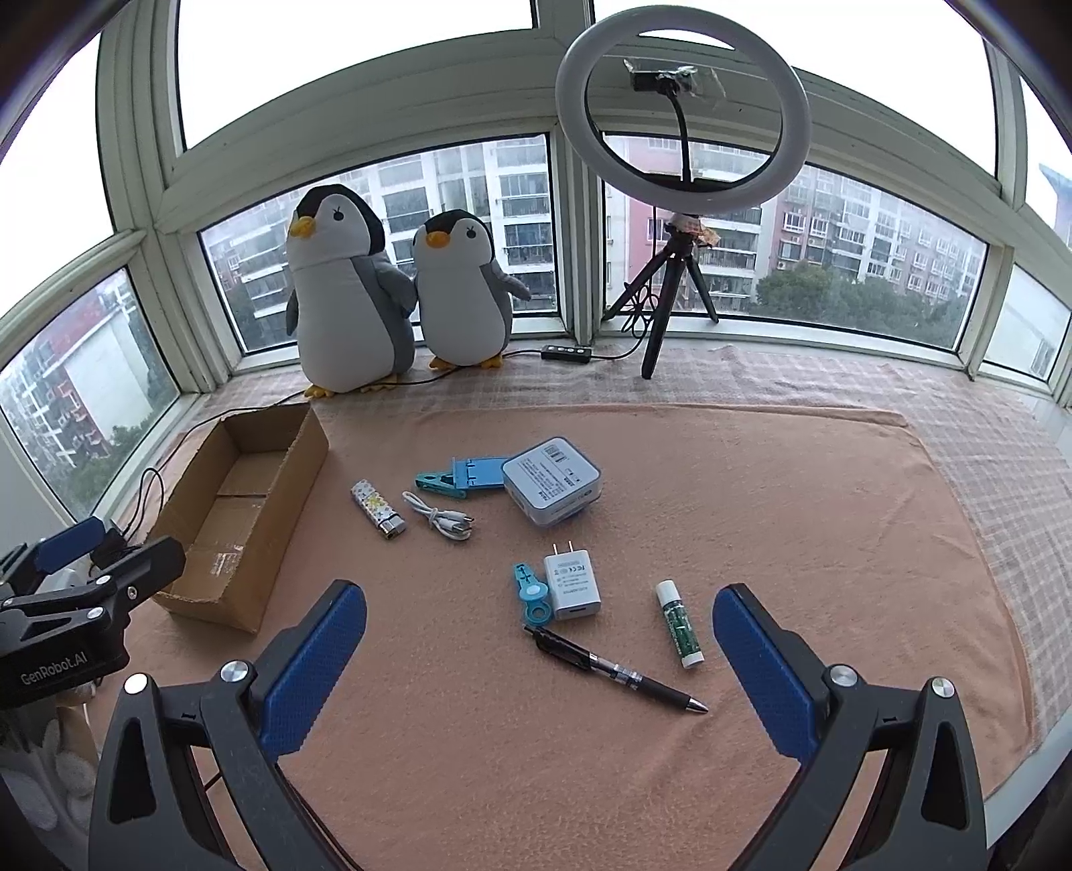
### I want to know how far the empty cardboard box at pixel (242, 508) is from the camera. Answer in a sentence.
Seen from the camera, the empty cardboard box at pixel (242, 508) lies at a depth of 40.4 cm.

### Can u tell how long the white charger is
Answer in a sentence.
The true length of the white charger, not its pixel size, is 5.2 cm.

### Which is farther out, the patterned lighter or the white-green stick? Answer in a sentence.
Ranking the patterned lighter and the white-green stick by depth, the farther comes out as the patterned lighter.

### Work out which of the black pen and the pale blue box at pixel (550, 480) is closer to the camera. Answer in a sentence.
Comparing how far the black pen and the pale blue box at pixel (550, 480) are from the camera, the nearer is the black pen.

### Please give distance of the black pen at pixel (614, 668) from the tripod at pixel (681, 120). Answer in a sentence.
From the black pen to the tripod it is 53.1 cm.

